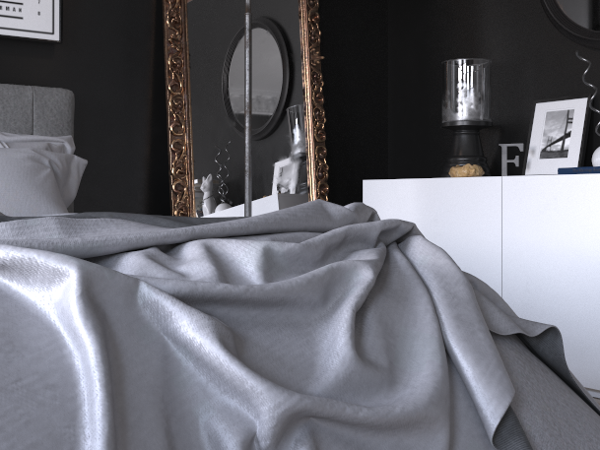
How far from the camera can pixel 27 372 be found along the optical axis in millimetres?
1314

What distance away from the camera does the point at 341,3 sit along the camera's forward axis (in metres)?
5.12

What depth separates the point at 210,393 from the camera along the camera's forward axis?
1.46 metres

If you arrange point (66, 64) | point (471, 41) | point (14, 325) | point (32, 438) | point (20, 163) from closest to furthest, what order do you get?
point (32, 438) → point (14, 325) → point (20, 163) → point (66, 64) → point (471, 41)

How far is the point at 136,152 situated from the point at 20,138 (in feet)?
2.31

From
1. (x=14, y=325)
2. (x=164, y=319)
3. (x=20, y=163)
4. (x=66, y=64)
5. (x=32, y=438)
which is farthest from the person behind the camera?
(x=66, y=64)

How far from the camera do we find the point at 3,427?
123 cm

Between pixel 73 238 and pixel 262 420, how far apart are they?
0.54m

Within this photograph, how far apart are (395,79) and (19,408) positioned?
4.31 metres

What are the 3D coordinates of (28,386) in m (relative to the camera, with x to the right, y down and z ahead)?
(-0.40, 0.24, 1.29)

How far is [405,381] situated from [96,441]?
61cm

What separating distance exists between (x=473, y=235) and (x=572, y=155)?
688 millimetres

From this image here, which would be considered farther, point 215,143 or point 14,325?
point 215,143

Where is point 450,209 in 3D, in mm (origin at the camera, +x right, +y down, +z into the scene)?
(694, -74, 4053)

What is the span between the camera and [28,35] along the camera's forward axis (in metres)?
3.97

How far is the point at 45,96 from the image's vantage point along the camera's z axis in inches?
154

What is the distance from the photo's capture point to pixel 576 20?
4.22m

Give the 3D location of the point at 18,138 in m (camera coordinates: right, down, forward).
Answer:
(-1.24, -0.38, 3.78)

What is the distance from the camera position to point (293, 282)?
64.3 inches

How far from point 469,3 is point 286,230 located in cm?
319

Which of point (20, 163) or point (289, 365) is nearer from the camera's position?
point (289, 365)

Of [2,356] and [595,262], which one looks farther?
[595,262]

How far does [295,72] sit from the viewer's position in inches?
190
